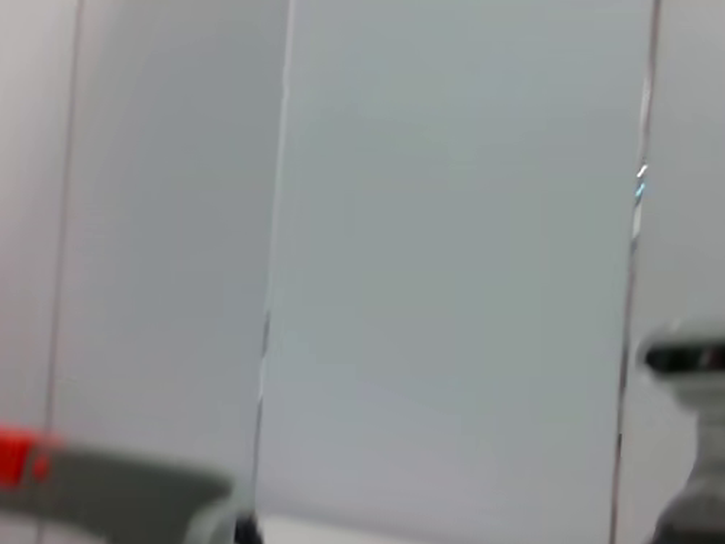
Less than 1000 millimeters from the camera: is that where the spot at x=157, y=491 is?
A: No
B: Yes
=> B
Less than 500 millimeters from the camera: is that where the spot at x=181, y=264 is?
A: Yes
B: No
=> B
Less than 490 millimeters from the camera: is that where the spot at x=718, y=97 is?
A: Yes
B: No
=> B
Less than 2000 millimeters from the camera: is that where the spot at x=574, y=459 is?
A: No
B: Yes
=> B
Less than 230 millimeters from the camera: is that where the spot at x=23, y=472 is?
A: No
B: Yes
=> A
Less than 2000 millimeters from the camera: is that where the spot at x=274, y=379 is?
A: No
B: Yes
=> B
What's the z-distance of the spot at x=190, y=240 from the camera?
A: 804 millimeters
B: 490 millimeters
=> A
